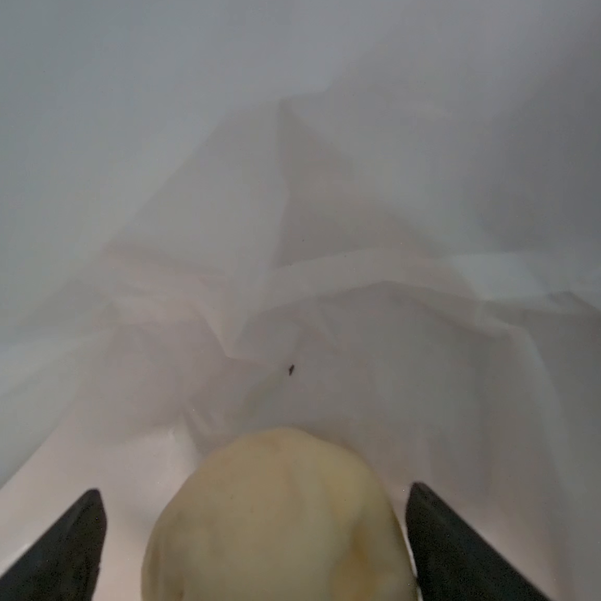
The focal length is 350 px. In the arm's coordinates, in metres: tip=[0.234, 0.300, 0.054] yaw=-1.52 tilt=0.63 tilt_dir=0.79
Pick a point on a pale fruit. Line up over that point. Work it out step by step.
Pale fruit: at (277, 522)
Spot straight below the gripper: (246, 502)
Gap right in the image ≈ 0.011 m
Gap up in the image ≈ 0.001 m
Image right, in the arm's axes = (cos(yaw), sin(yaw)) = (cos(-1.52), sin(-1.52)) = (0.051, -0.999)
Image up, in the arm's axes = (-sin(yaw), cos(yaw)) = (0.999, 0.051)
Move = gap right × image right + gap up × image up = 0.011 × (0.051, -0.999) + 0.001 × (0.999, 0.051) = (0.002, -0.011) m
New position = tip + move = (0.234, 0.300) + (0.002, -0.011) = (0.236, 0.289) m
Length of the move = √(0.002² + (-0.011)²) = 0.011 m
Lined up before moving (within 0.02 m)? 0.011 < 0.02, so yes
